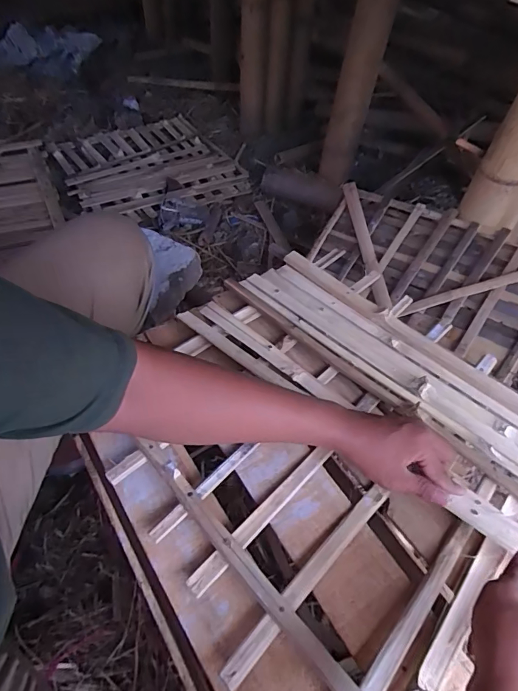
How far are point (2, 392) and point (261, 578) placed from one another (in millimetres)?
302

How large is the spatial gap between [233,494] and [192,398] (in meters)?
0.48

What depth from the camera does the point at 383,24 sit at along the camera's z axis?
98.4 cm

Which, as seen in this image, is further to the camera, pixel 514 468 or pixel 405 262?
pixel 405 262

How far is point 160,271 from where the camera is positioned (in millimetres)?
958

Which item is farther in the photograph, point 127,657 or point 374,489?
point 127,657

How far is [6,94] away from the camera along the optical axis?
137.6 cm

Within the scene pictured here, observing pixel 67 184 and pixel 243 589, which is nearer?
pixel 243 589

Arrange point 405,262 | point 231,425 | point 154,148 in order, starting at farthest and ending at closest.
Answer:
point 154,148
point 405,262
point 231,425

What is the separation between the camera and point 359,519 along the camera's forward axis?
0.48m

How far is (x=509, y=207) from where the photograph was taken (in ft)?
2.83

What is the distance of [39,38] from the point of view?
5.076 ft

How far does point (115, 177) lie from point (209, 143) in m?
0.41

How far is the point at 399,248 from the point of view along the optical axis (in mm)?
943

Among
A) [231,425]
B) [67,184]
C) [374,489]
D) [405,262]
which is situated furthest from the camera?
[67,184]

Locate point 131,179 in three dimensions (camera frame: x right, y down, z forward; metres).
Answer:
(-0.384, -0.503, 1.265)

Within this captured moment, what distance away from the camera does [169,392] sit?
1.284 ft

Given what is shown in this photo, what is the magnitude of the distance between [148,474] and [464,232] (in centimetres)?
78.4

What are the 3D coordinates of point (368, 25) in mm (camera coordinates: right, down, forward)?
(266, -775, 1001)

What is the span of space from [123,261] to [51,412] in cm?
22.7

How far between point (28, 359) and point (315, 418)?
276 millimetres

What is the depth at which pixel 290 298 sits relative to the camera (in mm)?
663

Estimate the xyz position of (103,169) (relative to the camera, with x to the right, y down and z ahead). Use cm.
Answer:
(-46.4, -52.7, 125.0)
